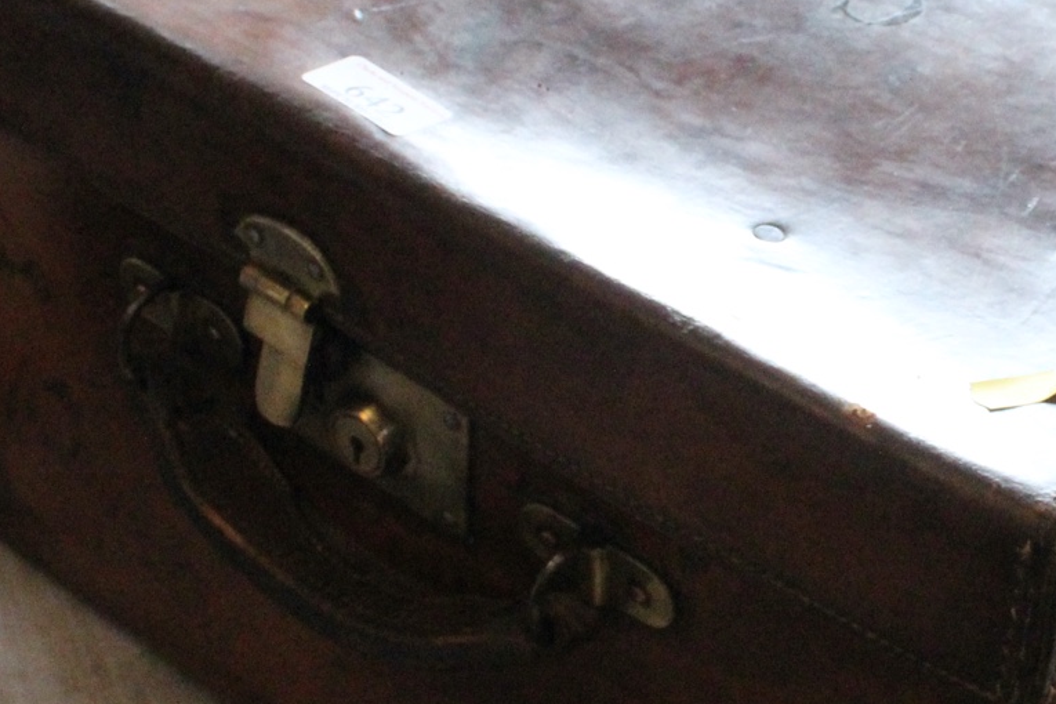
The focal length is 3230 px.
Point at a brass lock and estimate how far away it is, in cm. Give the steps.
Pixel: (347, 383)
Edge pixels: (235, 225), (464, 528)
Apparent size = √((464 - 235)² + (528 - 225)²) = 380 px
Physical size ≈ 10.9 cm
Depth = focal length × physical size / apparent size = 3230 × 10.9 / 380 = 92.7 cm
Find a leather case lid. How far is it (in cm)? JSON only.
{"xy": [766, 55], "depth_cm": 93.1}
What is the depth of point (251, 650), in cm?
103.0
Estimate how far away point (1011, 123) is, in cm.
91.8
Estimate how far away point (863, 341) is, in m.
0.84
